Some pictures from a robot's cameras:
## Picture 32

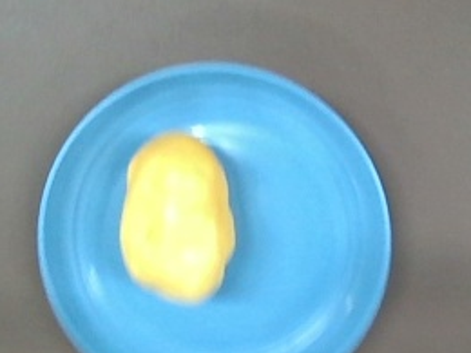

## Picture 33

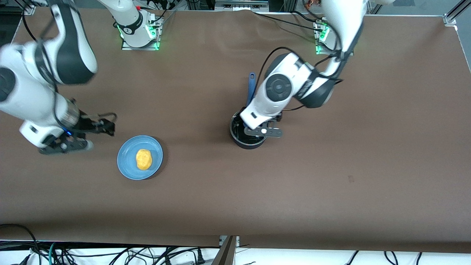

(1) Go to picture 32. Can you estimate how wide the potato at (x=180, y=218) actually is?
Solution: approximately 5.9 cm
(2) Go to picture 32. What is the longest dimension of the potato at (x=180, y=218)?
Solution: approximately 9.1 cm
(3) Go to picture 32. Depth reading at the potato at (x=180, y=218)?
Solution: approximately 36.5 cm
